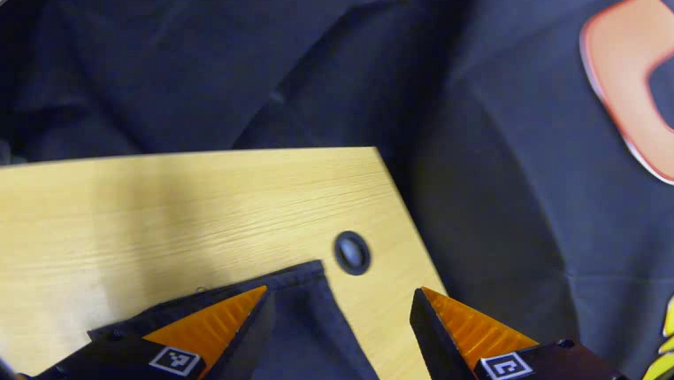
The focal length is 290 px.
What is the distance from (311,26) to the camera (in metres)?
0.389

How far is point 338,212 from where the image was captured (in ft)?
0.888

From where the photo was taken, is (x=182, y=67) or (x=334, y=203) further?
(x=182, y=67)

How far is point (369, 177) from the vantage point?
0.323m

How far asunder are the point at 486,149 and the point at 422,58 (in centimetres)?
15.6

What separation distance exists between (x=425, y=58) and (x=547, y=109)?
6.61 inches

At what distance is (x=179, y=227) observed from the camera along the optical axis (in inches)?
6.85

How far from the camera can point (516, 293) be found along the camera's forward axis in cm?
26.2

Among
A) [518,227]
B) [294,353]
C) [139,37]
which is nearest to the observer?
[294,353]

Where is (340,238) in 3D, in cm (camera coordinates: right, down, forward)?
(0.3, 5.1, 25.5)

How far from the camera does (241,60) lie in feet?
1.454

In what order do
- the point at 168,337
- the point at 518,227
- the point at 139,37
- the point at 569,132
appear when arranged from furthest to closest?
the point at 139,37
the point at 518,227
the point at 569,132
the point at 168,337

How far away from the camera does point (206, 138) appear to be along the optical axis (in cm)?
58.5

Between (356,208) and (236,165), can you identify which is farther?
(356,208)

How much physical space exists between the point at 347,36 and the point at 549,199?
0.378 metres

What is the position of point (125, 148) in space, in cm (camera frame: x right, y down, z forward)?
(-48.8, -10.3, 50.9)

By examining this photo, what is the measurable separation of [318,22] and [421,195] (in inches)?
13.63

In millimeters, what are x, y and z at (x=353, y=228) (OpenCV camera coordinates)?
(16, 43, 272)

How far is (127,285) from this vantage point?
13.1cm

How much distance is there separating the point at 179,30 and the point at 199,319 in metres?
0.532

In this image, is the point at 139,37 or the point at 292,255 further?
the point at 139,37

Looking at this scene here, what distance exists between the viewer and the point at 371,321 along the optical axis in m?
0.231

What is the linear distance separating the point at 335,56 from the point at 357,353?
17.49 inches
